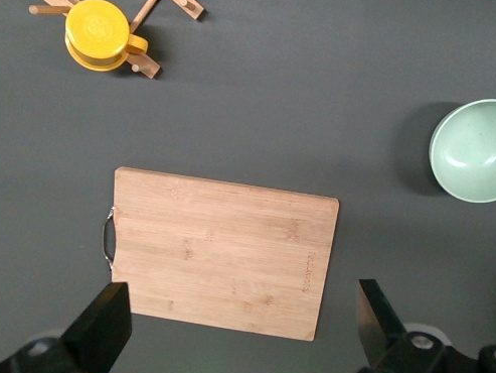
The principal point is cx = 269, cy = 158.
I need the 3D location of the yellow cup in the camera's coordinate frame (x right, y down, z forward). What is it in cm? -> -19.2, -13.3, 44.0
